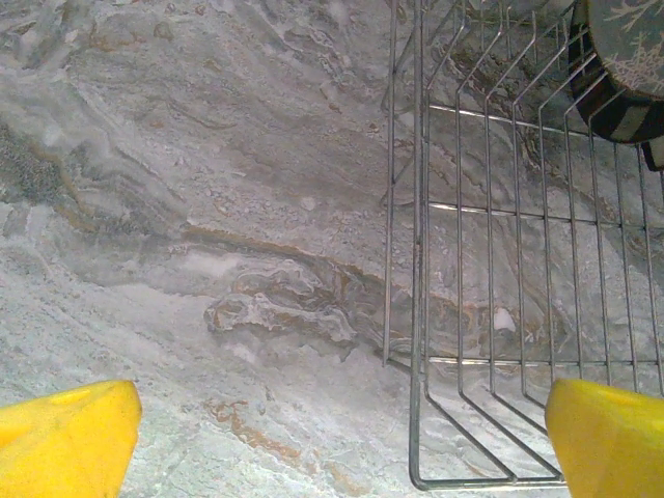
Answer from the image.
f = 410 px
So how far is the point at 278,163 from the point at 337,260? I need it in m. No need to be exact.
0.08 metres.

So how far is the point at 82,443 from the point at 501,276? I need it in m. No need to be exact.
0.31 metres.

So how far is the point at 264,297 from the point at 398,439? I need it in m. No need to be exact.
0.14 metres.

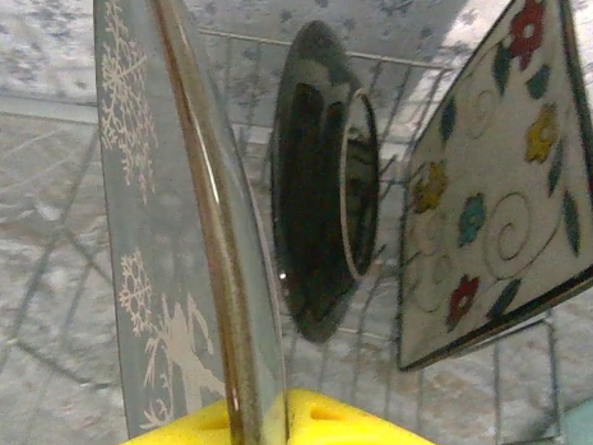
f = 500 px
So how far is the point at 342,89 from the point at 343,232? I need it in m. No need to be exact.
0.09 metres.

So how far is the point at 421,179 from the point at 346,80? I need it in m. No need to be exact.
0.16 metres.

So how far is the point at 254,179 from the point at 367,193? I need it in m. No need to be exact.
0.13 metres.

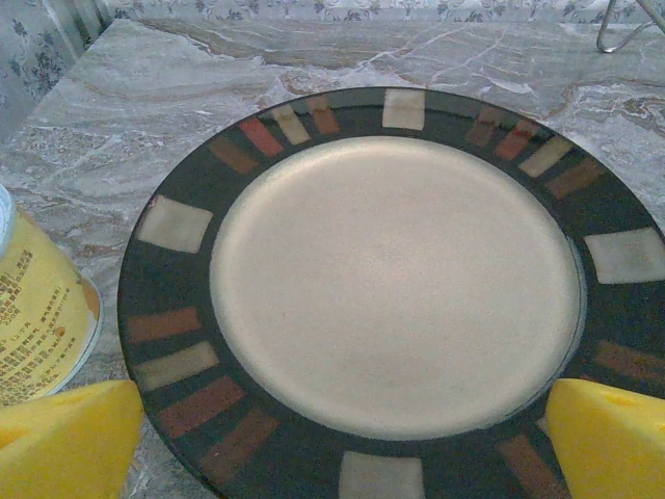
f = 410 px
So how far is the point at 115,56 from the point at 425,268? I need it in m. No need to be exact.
0.31 metres.

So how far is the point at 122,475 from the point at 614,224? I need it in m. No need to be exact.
0.20 metres.

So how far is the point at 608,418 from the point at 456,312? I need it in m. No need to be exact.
0.10 metres.

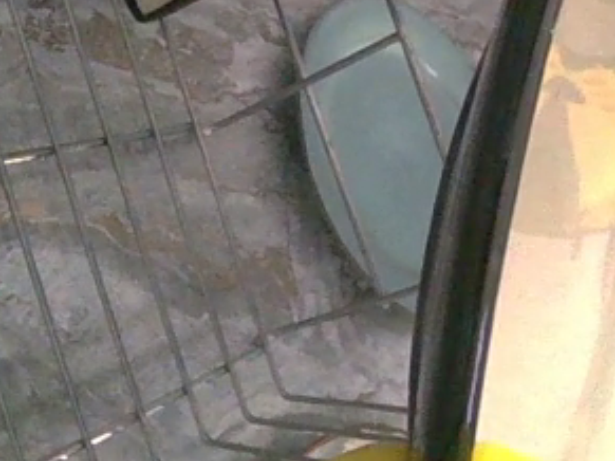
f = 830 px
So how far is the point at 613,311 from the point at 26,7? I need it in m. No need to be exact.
0.30 metres.

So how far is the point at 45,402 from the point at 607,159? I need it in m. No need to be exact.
0.25 metres.

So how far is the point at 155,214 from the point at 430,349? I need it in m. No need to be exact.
0.35 metres.

